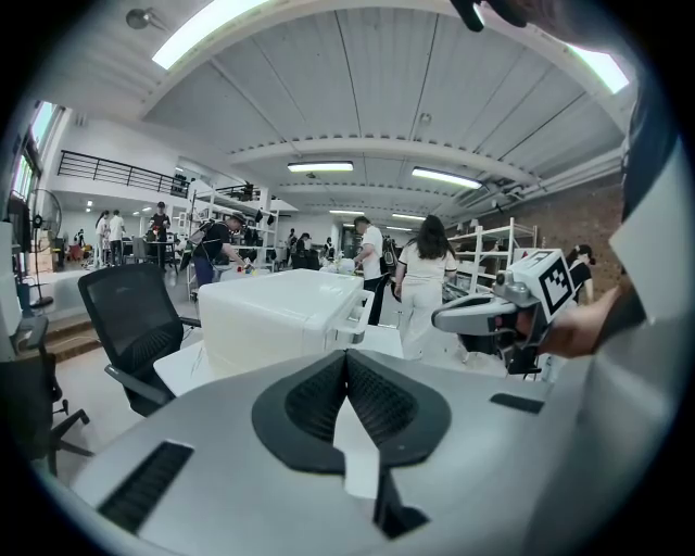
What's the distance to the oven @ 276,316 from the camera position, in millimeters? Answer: 201 millimeters
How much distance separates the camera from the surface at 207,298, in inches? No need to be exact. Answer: 9 inches
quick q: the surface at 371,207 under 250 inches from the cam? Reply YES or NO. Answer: YES
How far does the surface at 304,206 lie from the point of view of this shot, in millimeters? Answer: 4629 millimeters
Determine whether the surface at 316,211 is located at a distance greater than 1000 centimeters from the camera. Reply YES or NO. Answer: NO
